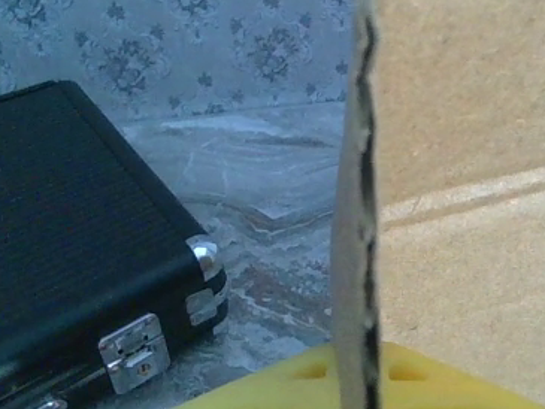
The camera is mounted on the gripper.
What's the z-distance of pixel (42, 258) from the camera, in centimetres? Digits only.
27.7
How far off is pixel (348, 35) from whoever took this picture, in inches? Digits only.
18.7
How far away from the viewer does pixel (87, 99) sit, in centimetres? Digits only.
38.1
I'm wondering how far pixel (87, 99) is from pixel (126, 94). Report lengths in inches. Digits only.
4.3
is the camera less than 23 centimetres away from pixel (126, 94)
No.
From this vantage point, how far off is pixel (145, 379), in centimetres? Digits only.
28.2
